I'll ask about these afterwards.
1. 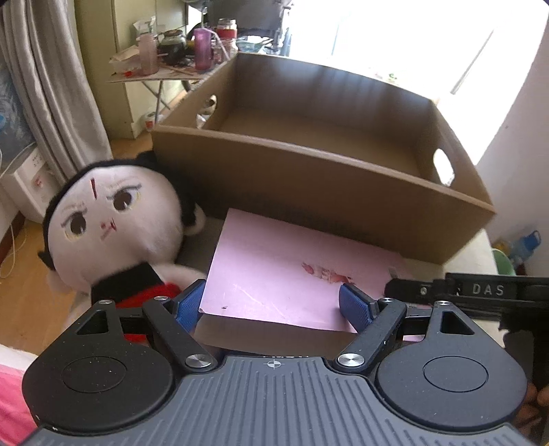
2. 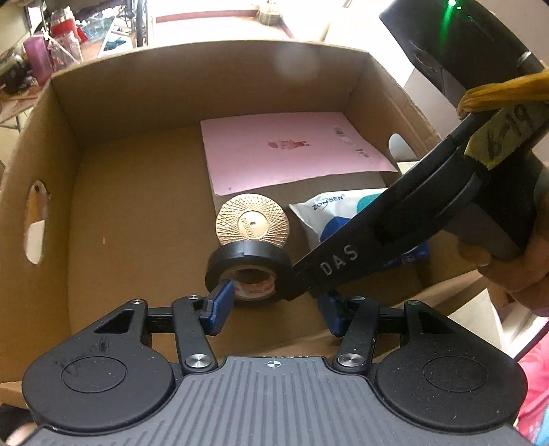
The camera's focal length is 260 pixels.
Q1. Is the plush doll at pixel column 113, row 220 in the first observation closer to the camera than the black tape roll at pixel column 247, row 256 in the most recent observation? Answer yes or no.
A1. no

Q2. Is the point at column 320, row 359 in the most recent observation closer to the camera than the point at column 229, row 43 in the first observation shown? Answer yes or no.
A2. yes

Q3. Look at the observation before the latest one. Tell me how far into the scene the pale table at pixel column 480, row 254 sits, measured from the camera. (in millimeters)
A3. around 314 millimeters

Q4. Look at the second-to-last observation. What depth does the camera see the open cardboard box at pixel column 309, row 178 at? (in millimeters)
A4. around 232 millimeters

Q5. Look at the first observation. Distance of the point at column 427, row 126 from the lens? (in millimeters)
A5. around 380 millimeters

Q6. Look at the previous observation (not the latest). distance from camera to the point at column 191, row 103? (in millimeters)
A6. around 274 millimeters

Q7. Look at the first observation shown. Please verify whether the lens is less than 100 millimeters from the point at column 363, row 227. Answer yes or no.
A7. no

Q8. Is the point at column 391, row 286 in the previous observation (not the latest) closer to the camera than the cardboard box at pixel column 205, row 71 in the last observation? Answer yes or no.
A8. yes

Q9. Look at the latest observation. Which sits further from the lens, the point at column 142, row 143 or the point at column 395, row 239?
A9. the point at column 142, row 143

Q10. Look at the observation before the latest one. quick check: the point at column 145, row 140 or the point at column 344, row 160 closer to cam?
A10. the point at column 344, row 160

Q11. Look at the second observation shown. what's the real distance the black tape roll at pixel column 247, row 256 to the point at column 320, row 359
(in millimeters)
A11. around 89 millimeters

